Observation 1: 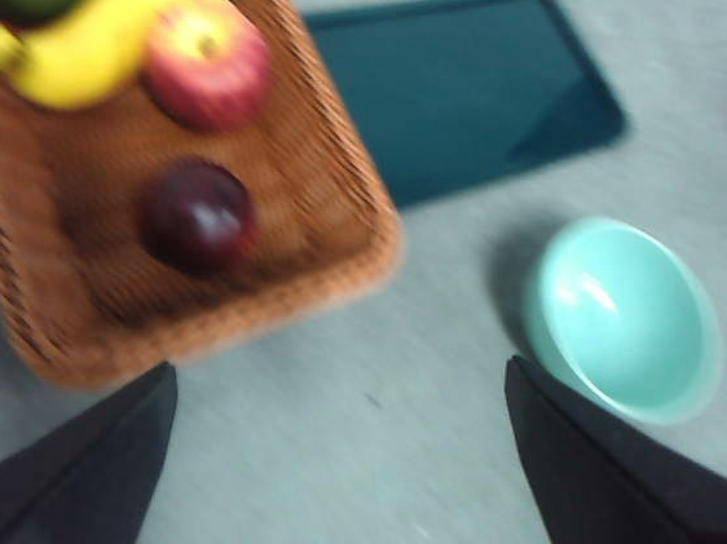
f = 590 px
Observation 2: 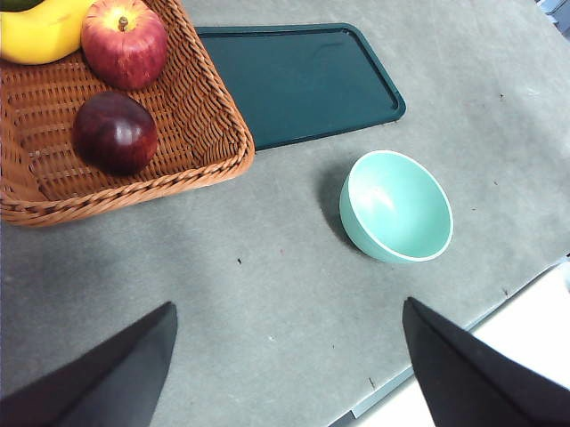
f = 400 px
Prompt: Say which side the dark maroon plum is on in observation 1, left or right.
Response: left

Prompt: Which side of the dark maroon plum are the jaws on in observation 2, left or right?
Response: right

